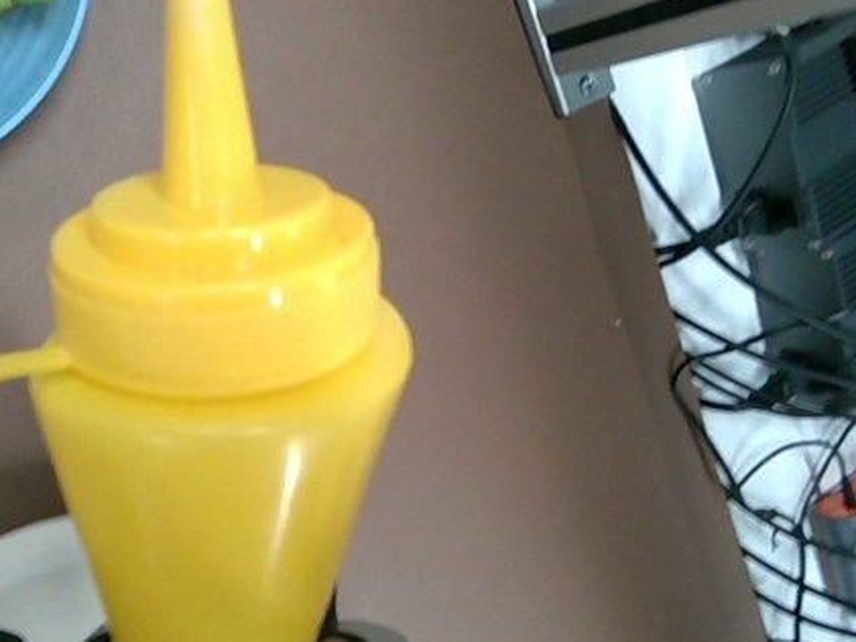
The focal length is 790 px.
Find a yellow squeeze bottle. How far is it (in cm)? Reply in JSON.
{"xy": [214, 415], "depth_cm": 7.8}
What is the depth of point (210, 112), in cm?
8.0
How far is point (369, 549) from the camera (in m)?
0.413
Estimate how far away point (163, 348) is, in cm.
7.6
